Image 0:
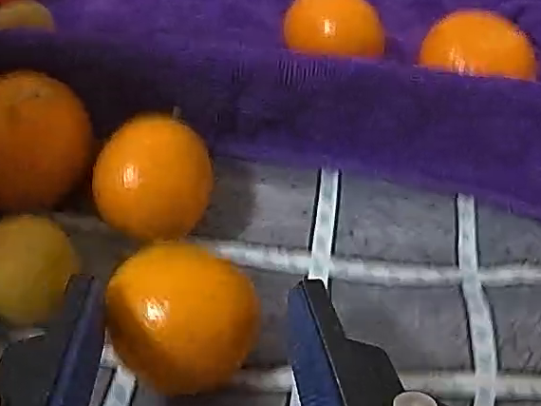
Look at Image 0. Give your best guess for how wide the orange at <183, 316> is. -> 0.034 m
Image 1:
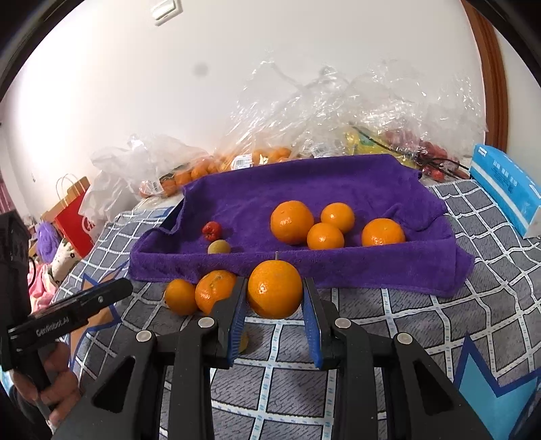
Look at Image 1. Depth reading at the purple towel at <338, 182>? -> 0.299 m
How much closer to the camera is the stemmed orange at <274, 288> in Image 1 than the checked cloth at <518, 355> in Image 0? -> 0.021 m
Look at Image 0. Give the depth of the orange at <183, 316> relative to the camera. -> 0.112 m
